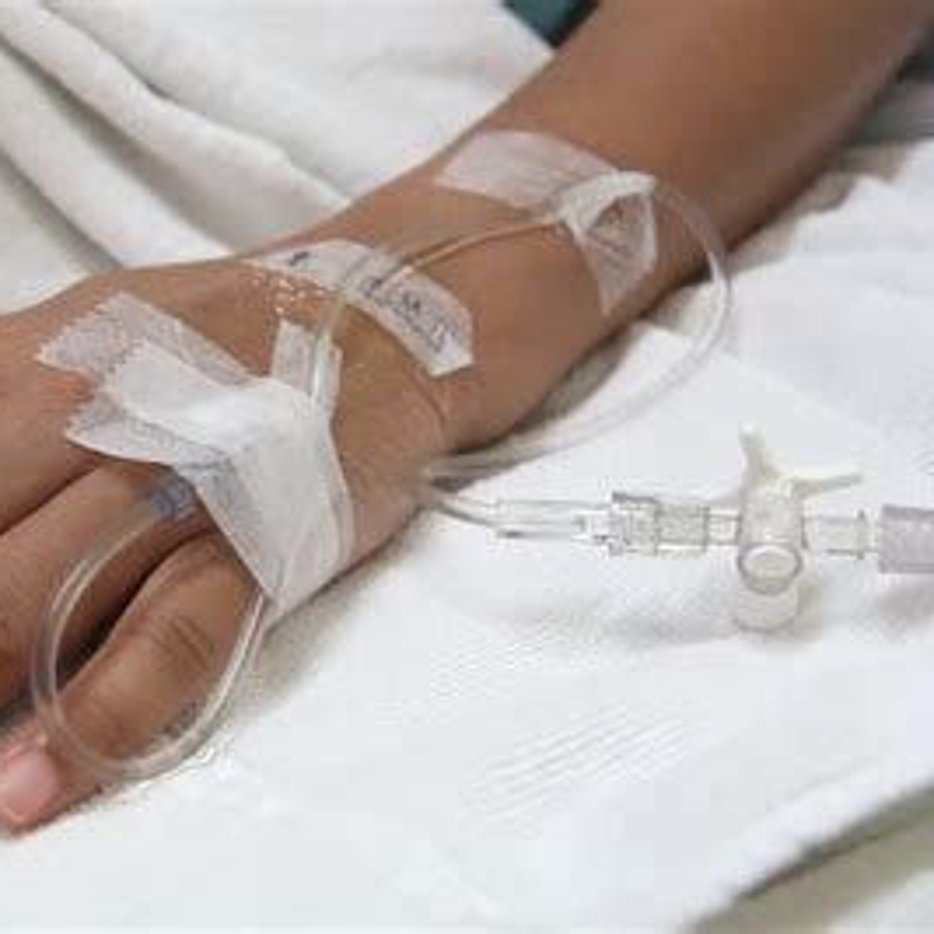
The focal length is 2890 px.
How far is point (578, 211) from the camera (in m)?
0.68
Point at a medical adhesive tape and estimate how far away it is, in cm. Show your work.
Position in the image: (218, 435)
Opposite edges: (85, 316), (348, 547)
Apparent size = √((348 - 85)² + (547 - 316)²) = 350 px
Actual size ≈ 7.0 cm
Distance = focal length × actual size / apparent size = 2890 × 7.0 / 350 = 57.8 cm
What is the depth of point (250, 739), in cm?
54.5
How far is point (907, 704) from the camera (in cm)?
51.5
